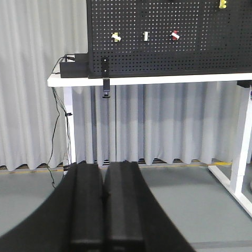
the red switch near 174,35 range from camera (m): 1.12
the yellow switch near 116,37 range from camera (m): 1.08
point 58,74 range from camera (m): 1.24
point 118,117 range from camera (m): 1.94
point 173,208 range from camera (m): 1.67
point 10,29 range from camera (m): 1.66
